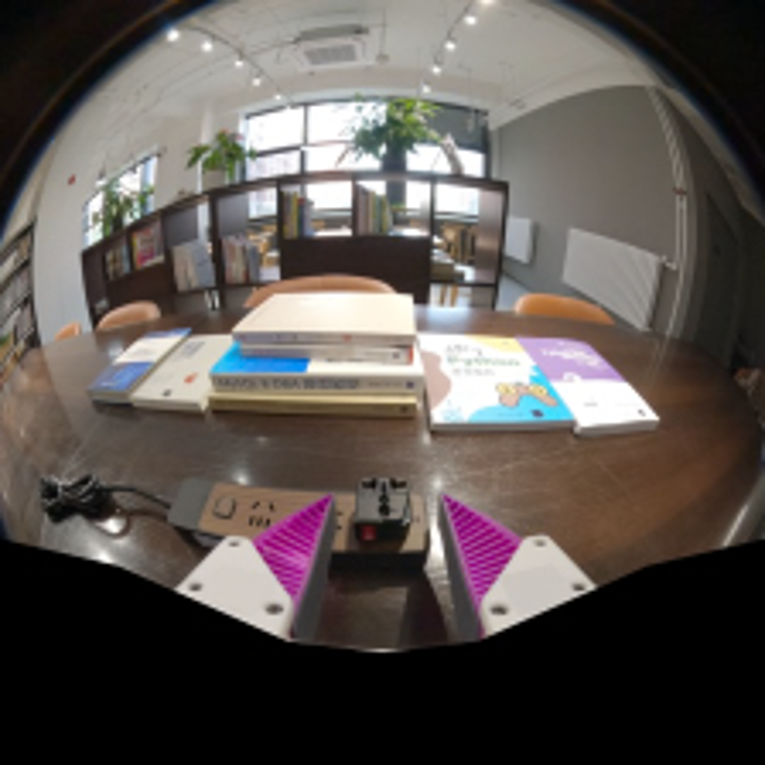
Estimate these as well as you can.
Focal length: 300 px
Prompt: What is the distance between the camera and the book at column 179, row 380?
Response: About 38.4 cm

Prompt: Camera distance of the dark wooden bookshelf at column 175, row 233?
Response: About 139.7 cm

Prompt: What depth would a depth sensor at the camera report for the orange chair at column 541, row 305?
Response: About 76.7 cm

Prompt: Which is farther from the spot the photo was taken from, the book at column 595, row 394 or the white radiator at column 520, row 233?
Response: The white radiator

